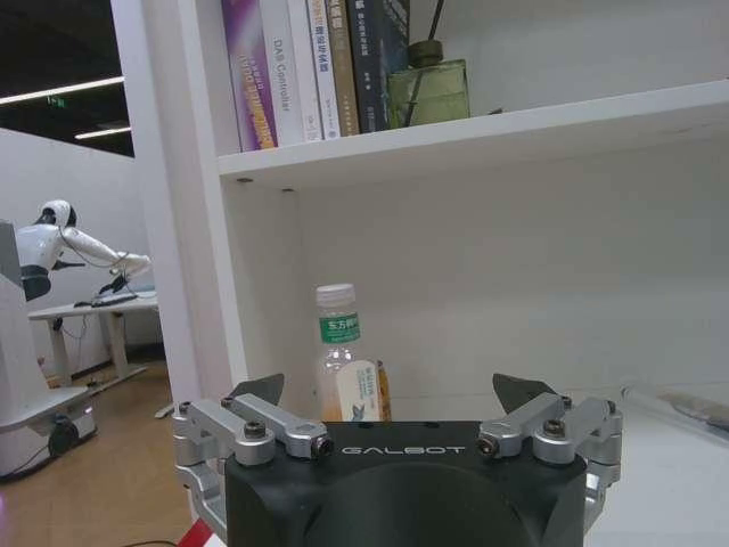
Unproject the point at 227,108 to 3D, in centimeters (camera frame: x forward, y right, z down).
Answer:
(47.1, -14.5, -18.1)

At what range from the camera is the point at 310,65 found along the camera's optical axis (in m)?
0.465

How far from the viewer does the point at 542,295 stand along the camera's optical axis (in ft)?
2.068

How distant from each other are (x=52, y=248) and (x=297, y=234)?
256.3 cm

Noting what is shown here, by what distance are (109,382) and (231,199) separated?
13.014ft

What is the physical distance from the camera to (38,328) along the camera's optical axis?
10.782 feet

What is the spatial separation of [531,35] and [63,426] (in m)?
2.824

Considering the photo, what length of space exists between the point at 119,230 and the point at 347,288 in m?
4.835

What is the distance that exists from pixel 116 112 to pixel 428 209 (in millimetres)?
7259

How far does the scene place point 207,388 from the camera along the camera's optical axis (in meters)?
0.752

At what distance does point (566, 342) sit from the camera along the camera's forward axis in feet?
2.076

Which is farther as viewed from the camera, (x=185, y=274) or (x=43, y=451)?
(x=43, y=451)

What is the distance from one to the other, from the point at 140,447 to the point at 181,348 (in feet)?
6.871

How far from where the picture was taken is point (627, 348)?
0.620 metres

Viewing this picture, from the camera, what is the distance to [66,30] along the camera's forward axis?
4.738m

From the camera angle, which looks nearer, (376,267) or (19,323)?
(376,267)

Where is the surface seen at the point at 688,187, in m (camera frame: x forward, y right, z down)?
(0.584, 0.425, -0.122)

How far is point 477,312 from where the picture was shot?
2.128 ft

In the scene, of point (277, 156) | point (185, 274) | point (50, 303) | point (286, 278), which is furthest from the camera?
point (50, 303)

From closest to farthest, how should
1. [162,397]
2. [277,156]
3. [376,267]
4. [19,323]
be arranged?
[277,156], [376,267], [19,323], [162,397]

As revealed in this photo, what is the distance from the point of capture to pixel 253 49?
479 millimetres

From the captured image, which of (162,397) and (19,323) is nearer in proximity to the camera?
(19,323)

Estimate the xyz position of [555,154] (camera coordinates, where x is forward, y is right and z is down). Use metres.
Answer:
(0.550, 0.234, -0.156)
